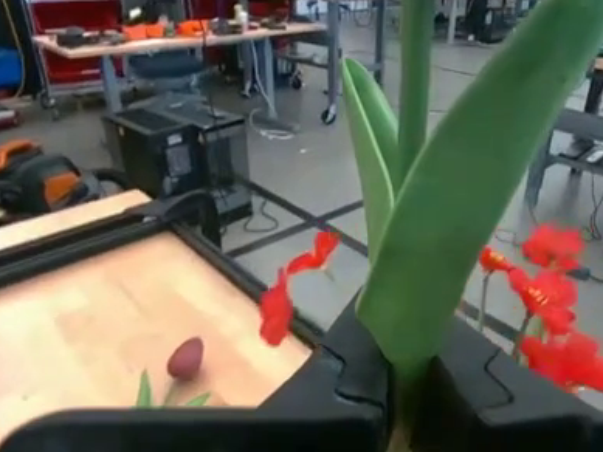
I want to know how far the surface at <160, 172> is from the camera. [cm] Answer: roughly 230.9cm
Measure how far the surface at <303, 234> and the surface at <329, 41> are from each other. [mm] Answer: roughly 1839mm
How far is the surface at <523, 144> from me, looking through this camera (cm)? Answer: roughly 6.7cm
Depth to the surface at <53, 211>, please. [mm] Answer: roughly 1823mm
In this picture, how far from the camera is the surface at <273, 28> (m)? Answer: roughly 3.405m
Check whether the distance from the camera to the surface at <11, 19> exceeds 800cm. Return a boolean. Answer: false
